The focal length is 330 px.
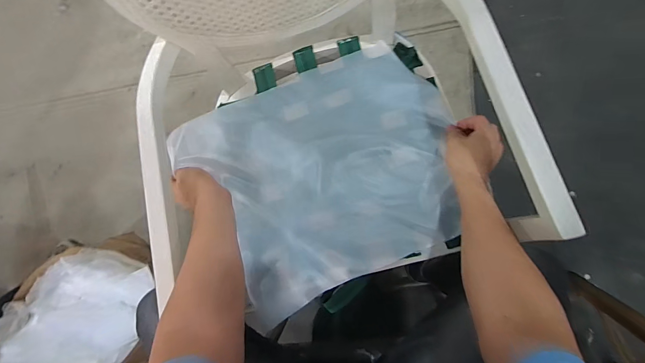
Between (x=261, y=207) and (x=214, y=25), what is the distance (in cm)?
33.6

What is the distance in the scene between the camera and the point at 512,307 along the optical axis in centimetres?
40.3

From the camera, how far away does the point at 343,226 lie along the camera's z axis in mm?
635

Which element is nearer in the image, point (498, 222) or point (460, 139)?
point (498, 222)

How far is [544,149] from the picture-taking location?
0.424m

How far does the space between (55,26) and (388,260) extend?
5.719 ft

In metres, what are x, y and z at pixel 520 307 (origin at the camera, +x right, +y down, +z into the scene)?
(0.237, 0.151, 0.398)

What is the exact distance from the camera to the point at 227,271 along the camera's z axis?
0.467 metres

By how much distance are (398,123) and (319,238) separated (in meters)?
0.271

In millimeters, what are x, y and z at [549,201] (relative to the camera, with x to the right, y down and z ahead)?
(286, 25, 419)

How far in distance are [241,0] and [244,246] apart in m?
0.433

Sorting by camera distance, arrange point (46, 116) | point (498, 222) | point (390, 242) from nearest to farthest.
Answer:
1. point (498, 222)
2. point (390, 242)
3. point (46, 116)

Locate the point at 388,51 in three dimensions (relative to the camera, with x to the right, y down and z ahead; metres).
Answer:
(0.133, -0.261, 0.667)

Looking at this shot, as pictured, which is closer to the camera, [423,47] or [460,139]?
[460,139]

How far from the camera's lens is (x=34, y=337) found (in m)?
0.902

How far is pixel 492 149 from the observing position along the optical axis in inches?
21.36

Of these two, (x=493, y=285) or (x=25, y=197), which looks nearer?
(x=493, y=285)

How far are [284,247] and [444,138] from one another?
1.199ft

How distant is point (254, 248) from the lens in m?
0.653

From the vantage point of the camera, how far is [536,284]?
1.333ft

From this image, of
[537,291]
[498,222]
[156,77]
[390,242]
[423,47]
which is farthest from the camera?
[423,47]

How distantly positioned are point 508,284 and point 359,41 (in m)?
0.522

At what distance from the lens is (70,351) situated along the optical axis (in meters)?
0.899
